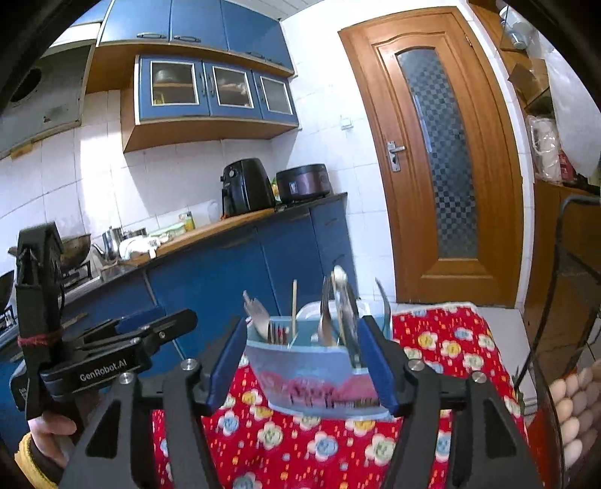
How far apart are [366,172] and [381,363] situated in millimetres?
1411

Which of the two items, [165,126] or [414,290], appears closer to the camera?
[165,126]

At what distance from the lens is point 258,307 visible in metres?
0.315

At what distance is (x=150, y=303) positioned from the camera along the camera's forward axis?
0.560m

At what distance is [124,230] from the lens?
0.853m

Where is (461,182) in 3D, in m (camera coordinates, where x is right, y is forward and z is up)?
(0.879, 0.988, 0.430)

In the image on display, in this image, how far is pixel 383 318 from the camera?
0.264 m

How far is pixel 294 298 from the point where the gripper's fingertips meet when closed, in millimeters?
176

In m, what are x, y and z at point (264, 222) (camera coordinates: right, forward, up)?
(-0.150, 0.918, 0.156)

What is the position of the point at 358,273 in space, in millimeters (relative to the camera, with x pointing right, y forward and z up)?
(406, 1612, -85)

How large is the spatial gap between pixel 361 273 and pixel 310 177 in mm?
760

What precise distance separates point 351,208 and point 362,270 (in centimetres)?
44.2

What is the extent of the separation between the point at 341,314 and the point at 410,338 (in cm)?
20.6

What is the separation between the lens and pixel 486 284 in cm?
105.6

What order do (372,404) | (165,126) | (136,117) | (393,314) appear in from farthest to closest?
(165,126) → (136,117) → (393,314) → (372,404)

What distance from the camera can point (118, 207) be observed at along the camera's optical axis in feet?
2.701

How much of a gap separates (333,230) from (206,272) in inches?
33.55

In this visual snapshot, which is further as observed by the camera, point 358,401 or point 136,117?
point 136,117

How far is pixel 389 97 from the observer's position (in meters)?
1.005

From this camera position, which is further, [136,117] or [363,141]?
[363,141]

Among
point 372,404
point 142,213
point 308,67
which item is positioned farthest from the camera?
point 308,67

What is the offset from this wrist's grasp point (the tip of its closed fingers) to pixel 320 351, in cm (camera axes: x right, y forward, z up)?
(1.9, 10.2, -5.9)

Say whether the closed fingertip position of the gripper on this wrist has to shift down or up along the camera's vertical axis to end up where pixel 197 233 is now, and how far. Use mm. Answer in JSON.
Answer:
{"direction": "up", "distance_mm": 124}

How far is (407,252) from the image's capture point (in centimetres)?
131.9

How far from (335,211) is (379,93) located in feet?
2.620

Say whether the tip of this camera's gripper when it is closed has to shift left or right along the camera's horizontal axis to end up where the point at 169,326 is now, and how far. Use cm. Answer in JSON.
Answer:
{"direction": "left", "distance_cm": 9.7}

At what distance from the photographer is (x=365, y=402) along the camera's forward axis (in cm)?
24.8
